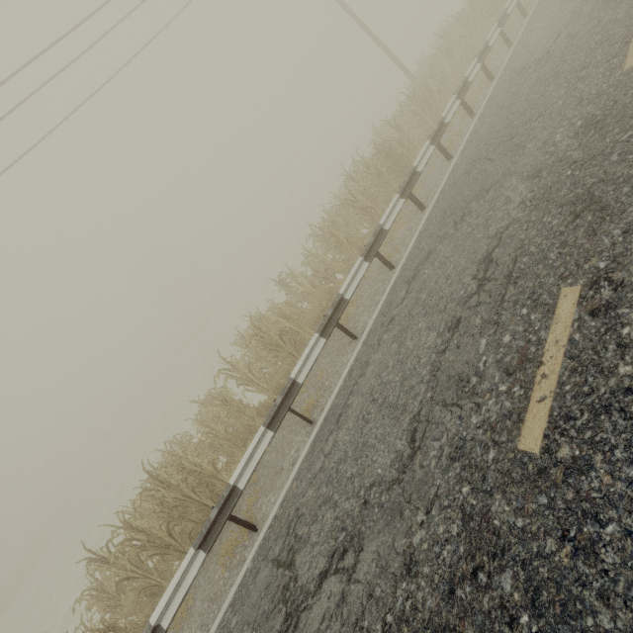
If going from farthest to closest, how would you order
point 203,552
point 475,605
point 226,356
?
point 226,356
point 203,552
point 475,605

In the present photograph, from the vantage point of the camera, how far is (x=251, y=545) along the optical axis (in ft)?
17.6

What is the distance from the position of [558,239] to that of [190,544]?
26.3 feet

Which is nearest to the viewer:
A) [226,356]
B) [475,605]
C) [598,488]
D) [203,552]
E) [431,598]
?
[598,488]

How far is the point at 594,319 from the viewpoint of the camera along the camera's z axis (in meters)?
2.86

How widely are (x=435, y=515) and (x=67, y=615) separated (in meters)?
21.2

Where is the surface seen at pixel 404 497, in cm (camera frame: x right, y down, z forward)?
(92, 190, 333)

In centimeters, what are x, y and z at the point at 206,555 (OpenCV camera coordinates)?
(-172, 372, 493)

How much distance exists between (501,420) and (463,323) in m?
1.51

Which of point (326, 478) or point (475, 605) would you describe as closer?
point (475, 605)

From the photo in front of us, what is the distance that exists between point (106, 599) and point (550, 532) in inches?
387

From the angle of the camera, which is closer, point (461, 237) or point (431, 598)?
point (431, 598)

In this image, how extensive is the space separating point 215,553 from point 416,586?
16.8ft

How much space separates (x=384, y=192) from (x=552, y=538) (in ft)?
33.2

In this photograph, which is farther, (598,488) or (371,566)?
(371,566)

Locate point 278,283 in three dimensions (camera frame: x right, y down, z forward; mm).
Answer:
(-1526, -1327, 12680)

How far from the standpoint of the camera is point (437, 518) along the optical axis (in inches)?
115

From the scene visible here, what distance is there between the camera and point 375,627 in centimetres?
278

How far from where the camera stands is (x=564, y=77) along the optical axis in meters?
6.01

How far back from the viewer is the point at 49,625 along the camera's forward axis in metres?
16.3

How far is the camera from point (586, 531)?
209cm

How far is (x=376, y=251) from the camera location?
7023 millimetres
